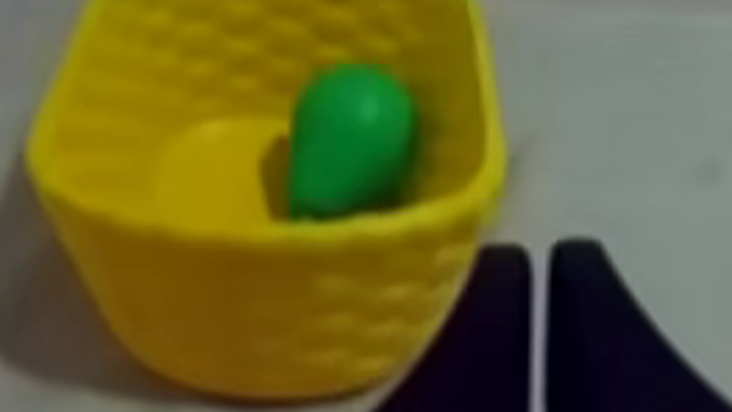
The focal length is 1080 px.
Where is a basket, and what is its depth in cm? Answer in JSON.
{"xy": [268, 310], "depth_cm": 38.7}
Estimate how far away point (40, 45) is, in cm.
64.5
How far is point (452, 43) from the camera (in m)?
0.524
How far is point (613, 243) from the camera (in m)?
0.552
